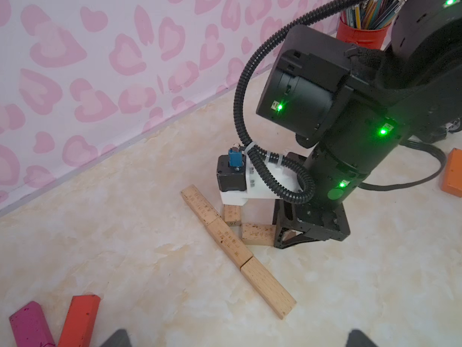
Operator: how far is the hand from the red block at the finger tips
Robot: Around 288 mm to the red block.
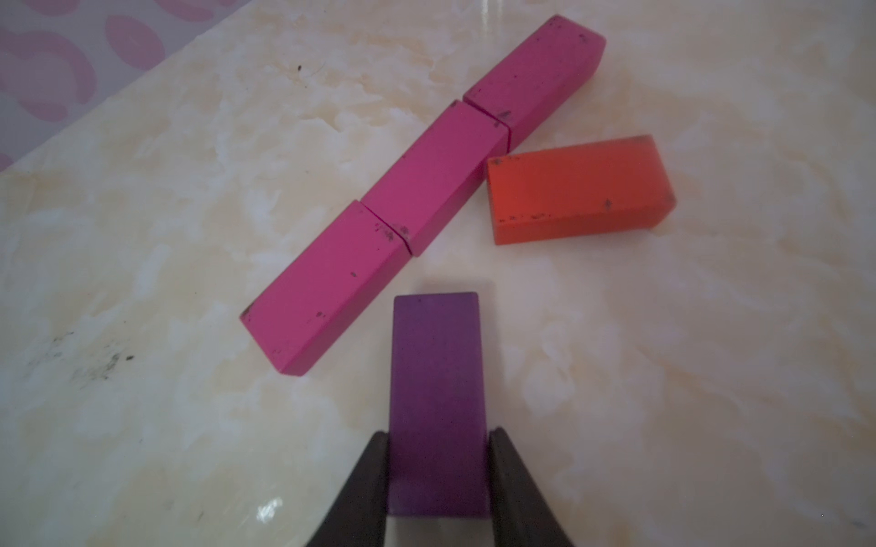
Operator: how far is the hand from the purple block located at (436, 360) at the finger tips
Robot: Around 26 mm to the purple block located at (436, 360).
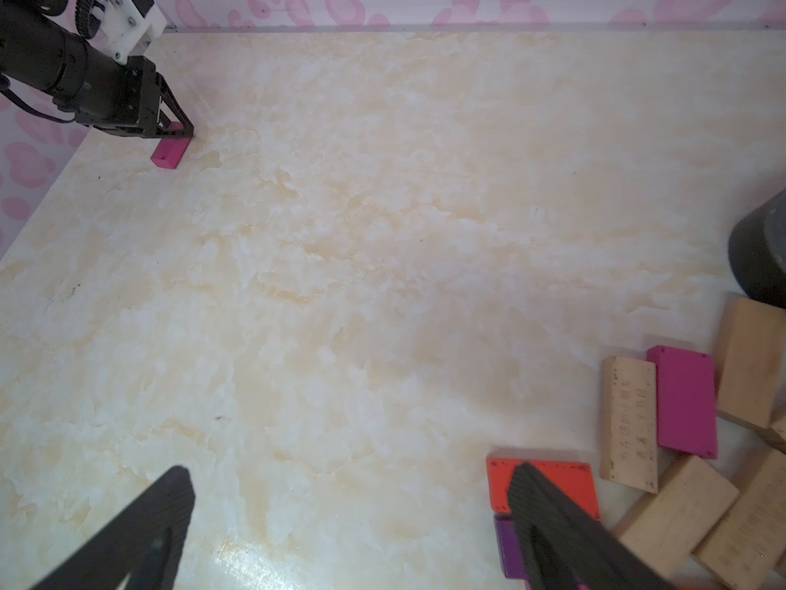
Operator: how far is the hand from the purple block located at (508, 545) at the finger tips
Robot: Around 179 mm to the purple block located at (508, 545).
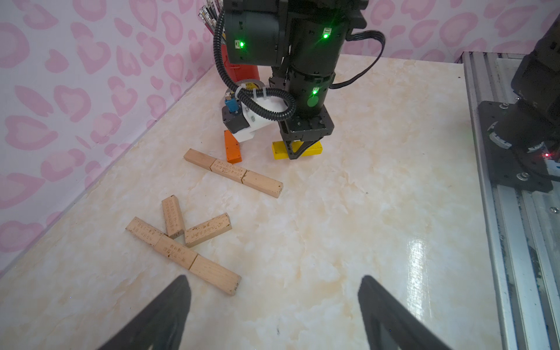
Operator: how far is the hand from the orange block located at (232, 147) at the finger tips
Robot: Around 351 mm to the orange block located at (232, 147).
